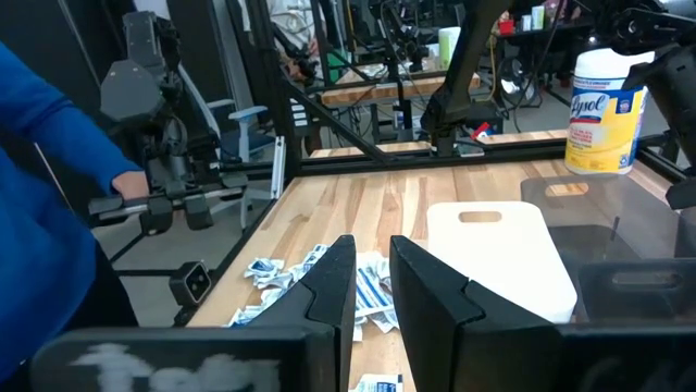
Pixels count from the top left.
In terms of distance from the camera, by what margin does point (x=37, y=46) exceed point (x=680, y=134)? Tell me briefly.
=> The depth gap between point (x=680, y=134) and the farther point (x=37, y=46) is 182.6 centimeters.
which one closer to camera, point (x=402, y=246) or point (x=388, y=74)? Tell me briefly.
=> Comparing point (x=402, y=246) and point (x=388, y=74), the smaller distance from the camera belongs to point (x=402, y=246).
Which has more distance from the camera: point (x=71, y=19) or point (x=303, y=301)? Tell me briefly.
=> Of the two, point (x=303, y=301) and point (x=71, y=19), the farther is point (x=71, y=19).
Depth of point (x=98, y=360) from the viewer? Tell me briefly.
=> Measured from the camera, point (x=98, y=360) is 3.3 centimeters away.
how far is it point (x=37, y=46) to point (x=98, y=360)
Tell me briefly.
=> The distance from point (x=37, y=46) to point (x=98, y=360) is 300.7 centimeters.
